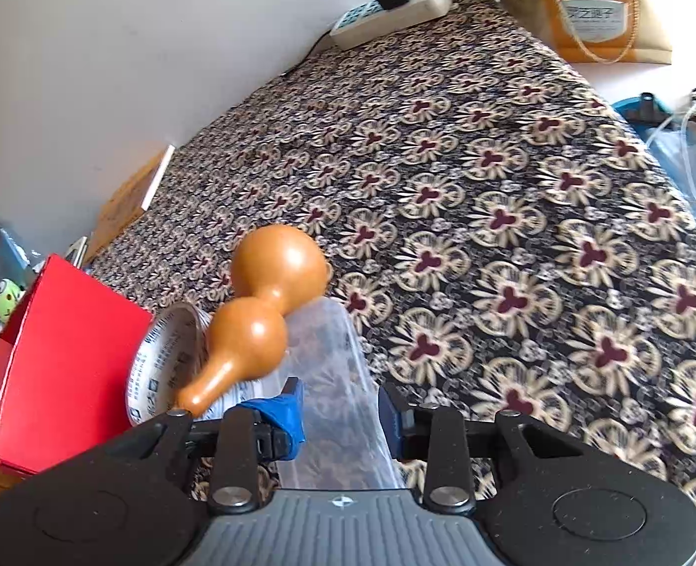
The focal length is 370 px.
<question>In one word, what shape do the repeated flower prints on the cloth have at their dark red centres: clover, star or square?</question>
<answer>Clover</answer>
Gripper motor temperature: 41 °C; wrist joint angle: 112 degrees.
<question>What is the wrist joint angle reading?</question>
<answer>112 degrees</answer>
<question>please estimate depth for the brown gourd near (264,316)
Give it in centimetres.</question>
<answer>16.5 cm</answer>
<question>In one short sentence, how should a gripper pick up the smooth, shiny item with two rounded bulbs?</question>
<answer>Grip it gently at its narrow waist or neck so it doesn't slip or roll.</answer>
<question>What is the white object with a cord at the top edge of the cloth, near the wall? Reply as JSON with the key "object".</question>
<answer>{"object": "power strip"}</answer>
<question>Find the depth of the spot at pixel (575,97). Give it in centimetres.</question>
<answer>19.9 cm</answer>
<question>Work out how far the red box near (61,362) is from the spot at pixel (482,159). Give it in centimetres.</question>
<answer>35.3 cm</answer>
